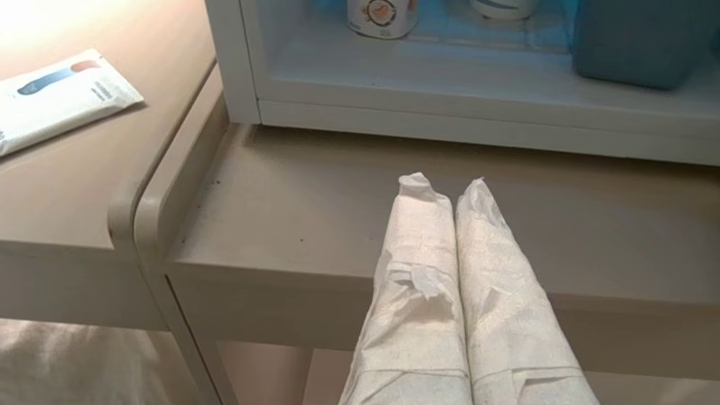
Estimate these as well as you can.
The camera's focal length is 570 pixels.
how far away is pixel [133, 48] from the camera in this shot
around 52.3 cm

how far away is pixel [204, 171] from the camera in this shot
around 39.8 cm

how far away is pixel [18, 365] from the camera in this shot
around 69.6 cm

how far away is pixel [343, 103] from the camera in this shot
around 39.6 cm

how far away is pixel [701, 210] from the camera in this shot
around 37.0 cm

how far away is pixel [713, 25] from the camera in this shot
around 33.2 cm

